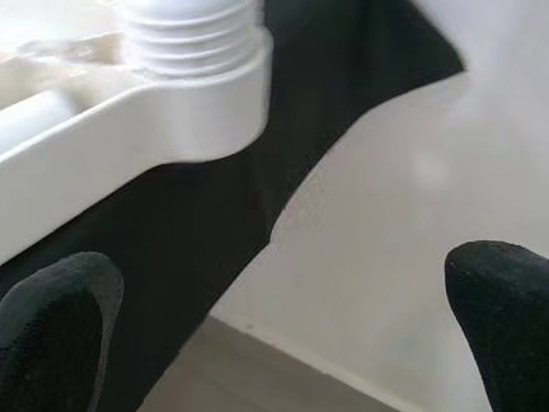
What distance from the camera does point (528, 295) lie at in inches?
3.12

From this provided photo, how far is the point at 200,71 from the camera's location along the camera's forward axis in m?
0.198

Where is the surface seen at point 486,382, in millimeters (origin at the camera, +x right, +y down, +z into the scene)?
(36, 30, 91)

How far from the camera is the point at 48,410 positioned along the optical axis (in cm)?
6.8

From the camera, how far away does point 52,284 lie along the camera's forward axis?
8.0cm

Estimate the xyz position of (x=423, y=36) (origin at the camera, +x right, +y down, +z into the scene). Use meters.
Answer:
(0.117, -0.134, 0.416)

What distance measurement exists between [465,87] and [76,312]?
42.5 centimetres

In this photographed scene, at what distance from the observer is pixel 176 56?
19.4 cm

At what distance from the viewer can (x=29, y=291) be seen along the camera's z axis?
0.255 feet

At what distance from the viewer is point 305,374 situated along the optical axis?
0.909 meters

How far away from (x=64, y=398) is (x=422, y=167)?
485 mm

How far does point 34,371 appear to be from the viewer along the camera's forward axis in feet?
0.217

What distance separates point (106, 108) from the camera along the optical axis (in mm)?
186

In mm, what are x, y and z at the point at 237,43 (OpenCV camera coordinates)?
(-14, -61, 196)
